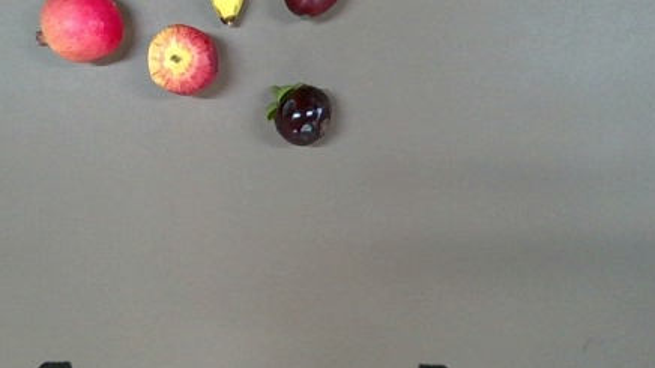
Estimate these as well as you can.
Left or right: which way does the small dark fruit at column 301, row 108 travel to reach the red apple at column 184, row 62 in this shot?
left
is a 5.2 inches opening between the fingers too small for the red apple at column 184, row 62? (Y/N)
N
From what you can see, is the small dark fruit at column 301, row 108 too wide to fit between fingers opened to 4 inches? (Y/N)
N
